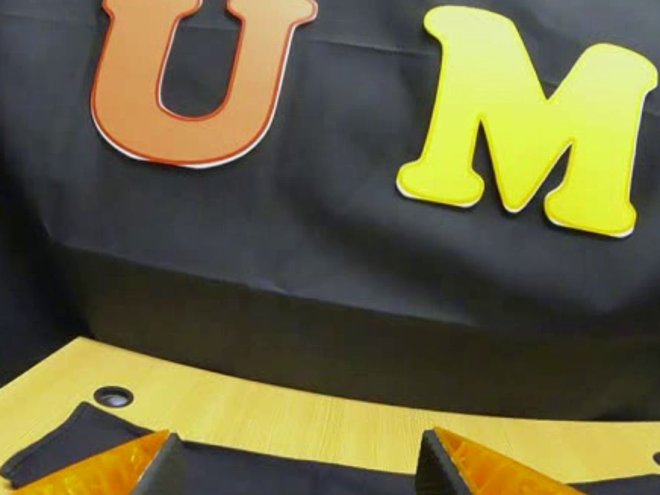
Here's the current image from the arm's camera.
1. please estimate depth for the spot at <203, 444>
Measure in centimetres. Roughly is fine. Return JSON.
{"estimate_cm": 50}
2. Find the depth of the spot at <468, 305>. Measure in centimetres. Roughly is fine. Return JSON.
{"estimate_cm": 63}
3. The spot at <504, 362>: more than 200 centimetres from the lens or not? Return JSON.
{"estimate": false}
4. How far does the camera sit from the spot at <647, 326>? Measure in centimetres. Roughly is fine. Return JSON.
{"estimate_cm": 61}
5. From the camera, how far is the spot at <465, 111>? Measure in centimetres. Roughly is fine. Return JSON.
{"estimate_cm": 59}
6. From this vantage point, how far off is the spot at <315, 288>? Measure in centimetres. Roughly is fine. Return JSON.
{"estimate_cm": 64}
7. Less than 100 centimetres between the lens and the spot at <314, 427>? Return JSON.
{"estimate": true}
